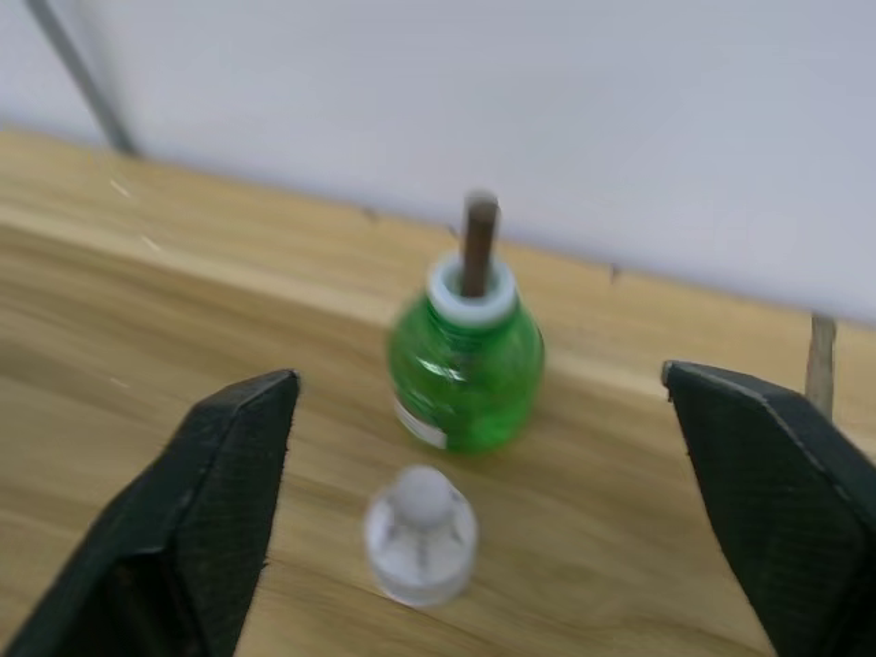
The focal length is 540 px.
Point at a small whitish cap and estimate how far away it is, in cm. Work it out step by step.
Pixel: (420, 533)
Endpoints: (364, 536), (477, 536)
Size in the image = 477 - 364 = 113 px
True size ≈ 2.8 cm
Distance = focal length * true size / size in the image = 540 * 2.8 / 113 = 13.4 cm
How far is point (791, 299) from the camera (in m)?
0.209
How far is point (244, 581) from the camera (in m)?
0.072
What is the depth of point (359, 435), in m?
0.164
